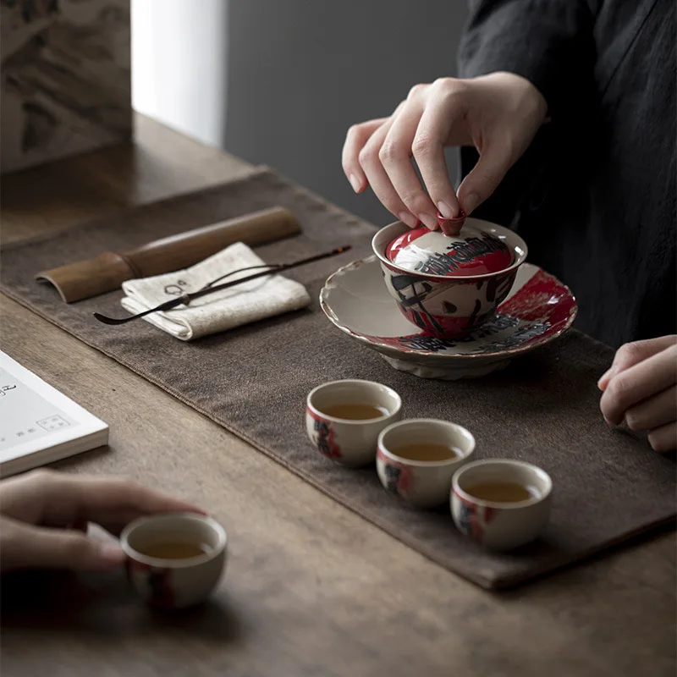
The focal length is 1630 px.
Tell me the distance between the gaiwan lid near (x=450, y=252) and the ceramic saucer near (x=434, y=355).
65 millimeters
I need to know: is the painted ceramic bowl near (x=449, y=274) nearer the camera than the bamboo tea scoop near (x=167, y=252) is?
yep
How much distance separates the camera from the folded white cloth near (x=217, y=301)?
1110 millimeters
How far away from the viewer does the gaiwan lid near (x=450, y=252) sit?
1010 millimeters
Is it the red painted cup near (x=171, y=567) or the surface at (x=79, y=271) that's closer to the camera?
the red painted cup near (x=171, y=567)
Which is nearer in depth, the ceramic saucer near (x=434, y=355) or the surface at (x=211, y=261)?
the ceramic saucer near (x=434, y=355)
Would you say the surface at (x=143, y=294) sits under 3000 millimeters away from the camera?
yep
How much distance lies between the bamboo tea scoop near (x=167, y=252) and the red painted cup near (x=171, y=567), point to point?
416 millimeters
